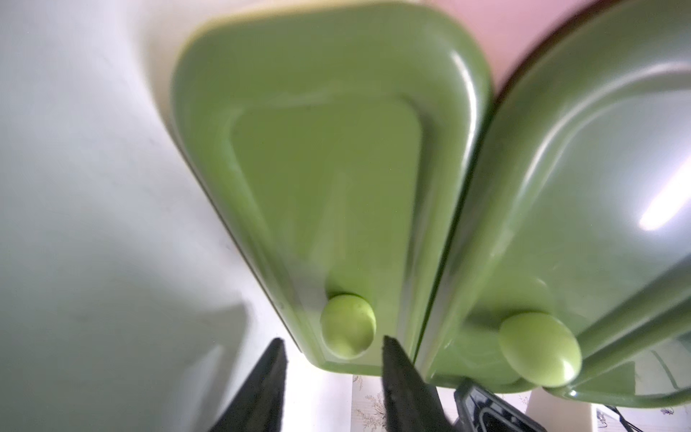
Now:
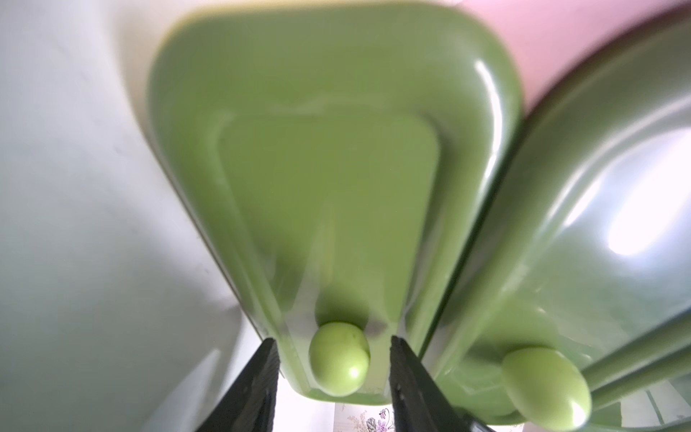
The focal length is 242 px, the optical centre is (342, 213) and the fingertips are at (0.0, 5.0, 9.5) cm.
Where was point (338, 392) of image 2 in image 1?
[350, 356]
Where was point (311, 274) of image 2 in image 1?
[319, 250]
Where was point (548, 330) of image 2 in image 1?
[541, 295]
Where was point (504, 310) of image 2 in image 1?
[496, 275]
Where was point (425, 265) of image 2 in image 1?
[419, 237]
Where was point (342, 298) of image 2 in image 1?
[345, 273]
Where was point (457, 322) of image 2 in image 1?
[454, 289]
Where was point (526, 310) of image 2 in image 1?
[517, 275]
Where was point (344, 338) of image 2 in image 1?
[351, 308]
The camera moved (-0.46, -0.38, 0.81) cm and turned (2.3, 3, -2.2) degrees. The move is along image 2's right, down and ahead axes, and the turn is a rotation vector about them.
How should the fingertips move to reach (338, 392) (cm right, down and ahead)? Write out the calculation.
In image 1: (350, 356)
Lens distortion: small
Corrected for the turn = (350, 356) rotated by (-2.3, -3, 2.2) degrees = (332, 369)
Parallax in y = 369 − 392 = -23 px
Pixels from centre = 369 − 213 = 156 px
Depth = (focal length × move down − pixels from centre × move ahead) / parallax = (242 × (-0.38) − 156 × 0.81) / (-23) = (-91.96 − 126.36) / (-23) = -218.32 / (-23) = 9.5 cm
Right of the camera ≈ -0.1 cm
Down from the camera ≈ 6.6 cm
Offset = (right, down, depth) − fingertips = (-0.1, 6.6, 9.5) − (0.0, 5.0, 9.5) = (-0.1, 1.6, 0.0) cm
Between the fingers? maybe
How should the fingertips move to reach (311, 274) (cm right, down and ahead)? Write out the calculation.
In image 1: (319, 250)
Lens distortion: small, but non-square pixels can throw off triangulation
Depth by eye ≈ 8.2 cm
Right of the camera ≈ -1.0 cm
Down from the camera ≈ 1.9 cm
Offset = (right, down, depth) − fingertips = (-1.0, 1.9, 8.2) − (0.0, 5.0, 9.5) = (-1.0, -3.1, -1.3) cm
Between the fingers? no
